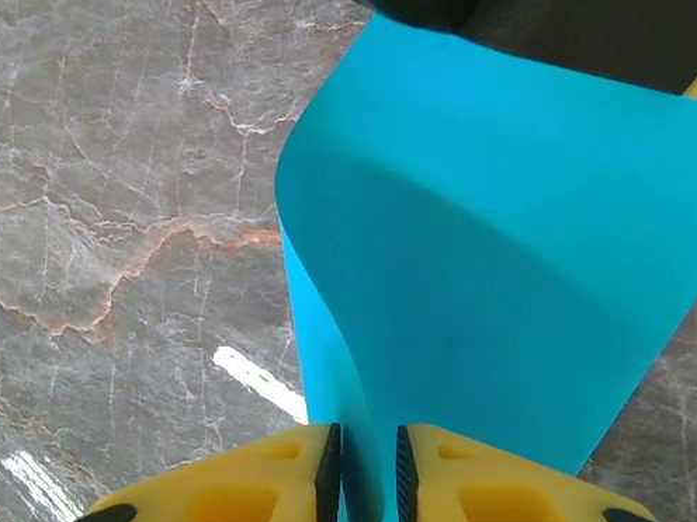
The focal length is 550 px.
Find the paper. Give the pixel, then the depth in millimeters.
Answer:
[475,263], 122 millimeters

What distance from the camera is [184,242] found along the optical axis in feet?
0.51

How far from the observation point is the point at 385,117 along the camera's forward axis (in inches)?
5.19

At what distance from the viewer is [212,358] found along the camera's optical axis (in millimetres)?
150

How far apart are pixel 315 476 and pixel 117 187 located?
0.407 feet

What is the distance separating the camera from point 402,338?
0.417ft

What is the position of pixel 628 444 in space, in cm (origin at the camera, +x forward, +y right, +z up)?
(11.1, 5.7, -3.7)

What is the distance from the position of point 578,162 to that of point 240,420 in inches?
4.11

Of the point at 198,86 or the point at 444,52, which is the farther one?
the point at 198,86

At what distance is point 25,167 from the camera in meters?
0.18

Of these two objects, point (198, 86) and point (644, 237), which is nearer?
point (644, 237)

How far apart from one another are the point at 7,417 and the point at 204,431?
2.99 inches

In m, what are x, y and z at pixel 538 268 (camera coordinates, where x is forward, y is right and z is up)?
(0.117, 0.041, -0.002)

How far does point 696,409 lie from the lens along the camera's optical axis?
0.349 ft

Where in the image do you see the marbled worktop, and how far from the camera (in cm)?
(83, 191), 17.1 cm

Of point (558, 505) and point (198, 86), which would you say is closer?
point (558, 505)

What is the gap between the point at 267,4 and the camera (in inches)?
5.87

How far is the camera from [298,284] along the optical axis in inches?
5.47
